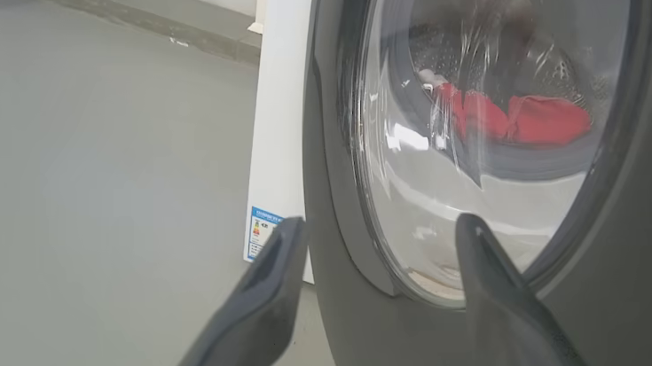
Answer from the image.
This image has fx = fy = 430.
Range to point [180, 273] in millimetres? -> 687 millimeters
please estimate depth for point [300, 23]
[millimetres] -> 488 millimeters
Which is nearest the camera out of point [75, 193] and point [77, 288]? -> Point [77, 288]
What's the depth of point [35, 176] in this frame in millimetres? -> 777 millimeters
Q: distance between point [190, 239] and point [77, 288] in millimetres? -> 172 millimeters
What distance separates point [24, 324] from the camera in millimetres? -> 575 millimeters
